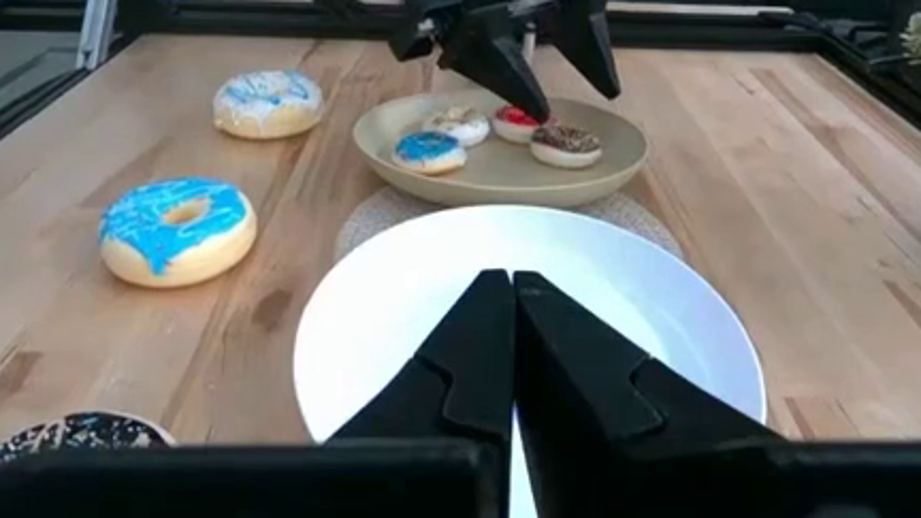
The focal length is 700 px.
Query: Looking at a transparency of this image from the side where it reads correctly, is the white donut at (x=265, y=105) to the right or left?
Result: Left.
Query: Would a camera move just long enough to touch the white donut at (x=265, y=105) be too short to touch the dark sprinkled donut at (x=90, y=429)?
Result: No.
